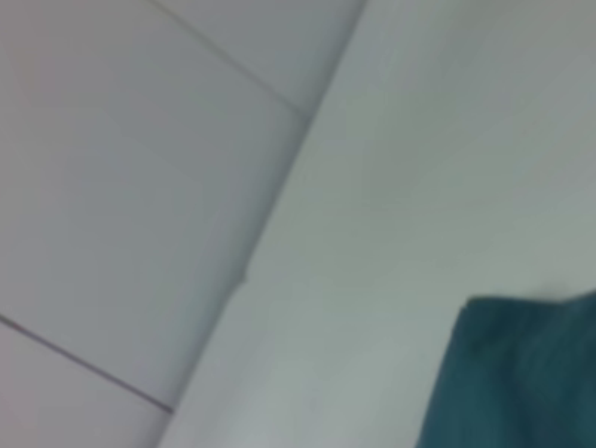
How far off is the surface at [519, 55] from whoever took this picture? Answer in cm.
about 70.6 centimeters
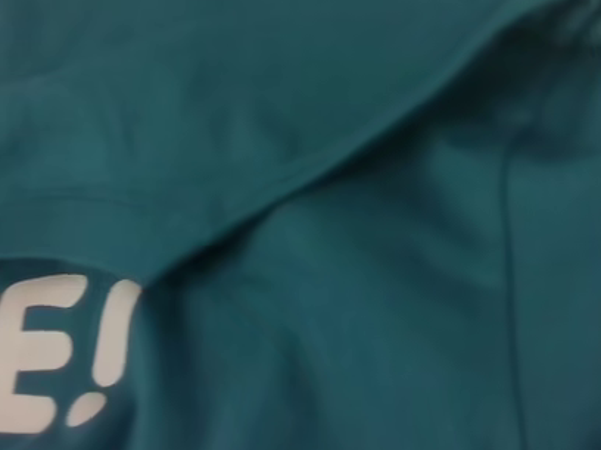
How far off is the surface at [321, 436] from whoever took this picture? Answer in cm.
about 24.7 centimeters
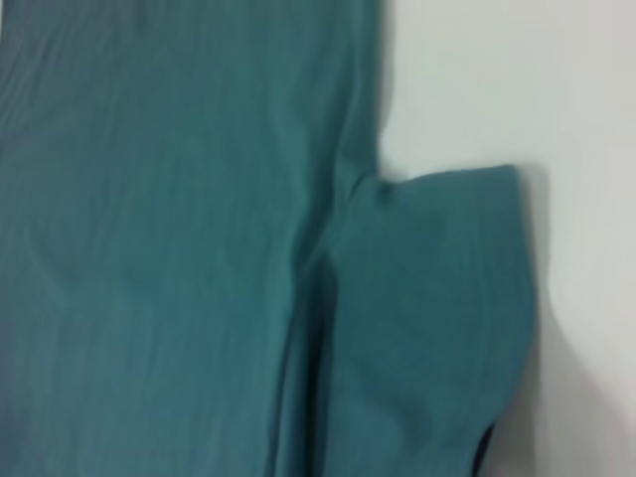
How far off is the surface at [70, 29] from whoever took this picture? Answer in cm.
about 60.4 centimeters
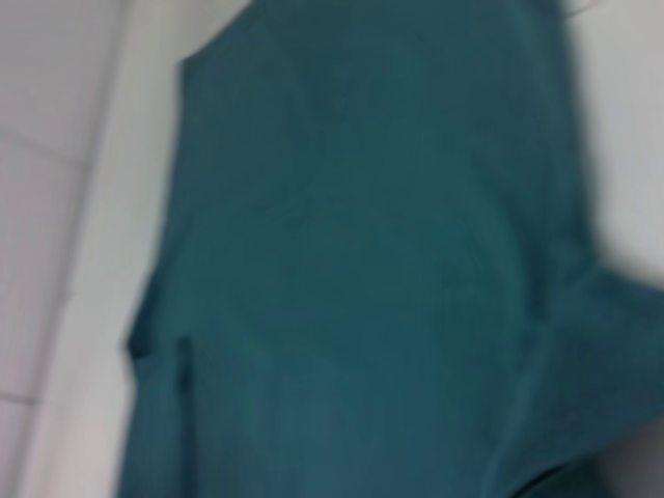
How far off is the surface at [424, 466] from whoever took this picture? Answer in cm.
about 35.2 centimeters
